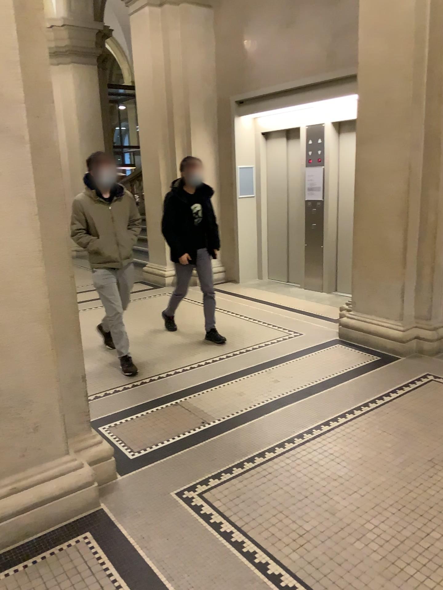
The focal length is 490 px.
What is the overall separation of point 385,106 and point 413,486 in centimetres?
305

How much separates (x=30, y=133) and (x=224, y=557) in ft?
6.56

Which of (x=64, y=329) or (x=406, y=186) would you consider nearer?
(x=64, y=329)

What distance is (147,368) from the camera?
13.9 ft

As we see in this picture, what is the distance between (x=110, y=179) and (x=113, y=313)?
44.0 inches

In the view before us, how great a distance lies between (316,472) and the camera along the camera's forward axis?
8.73 feet

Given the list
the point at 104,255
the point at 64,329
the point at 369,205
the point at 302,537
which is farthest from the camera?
the point at 369,205

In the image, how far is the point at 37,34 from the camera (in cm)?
213

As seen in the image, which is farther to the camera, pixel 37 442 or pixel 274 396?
pixel 274 396

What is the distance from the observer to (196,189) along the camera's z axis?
4703mm

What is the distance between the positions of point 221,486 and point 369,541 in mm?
780

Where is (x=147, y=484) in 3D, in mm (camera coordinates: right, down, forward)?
(-389, 1045, 2617)

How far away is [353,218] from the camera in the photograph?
4.59 meters

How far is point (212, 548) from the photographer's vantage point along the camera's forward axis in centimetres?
215

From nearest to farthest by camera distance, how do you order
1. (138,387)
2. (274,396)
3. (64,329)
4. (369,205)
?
(64,329) < (274,396) < (138,387) < (369,205)

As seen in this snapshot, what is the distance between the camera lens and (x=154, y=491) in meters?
2.56

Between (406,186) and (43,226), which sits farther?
(406,186)

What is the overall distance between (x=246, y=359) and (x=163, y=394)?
0.94 m

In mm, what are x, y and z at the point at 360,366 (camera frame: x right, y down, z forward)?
(1155, 646, 4059)

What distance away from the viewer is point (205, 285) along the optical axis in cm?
482

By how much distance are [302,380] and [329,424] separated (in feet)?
2.36

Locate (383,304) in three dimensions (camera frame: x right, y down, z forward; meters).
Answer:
(1.49, 0.14, 4.50)

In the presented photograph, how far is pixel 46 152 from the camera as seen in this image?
2254 millimetres
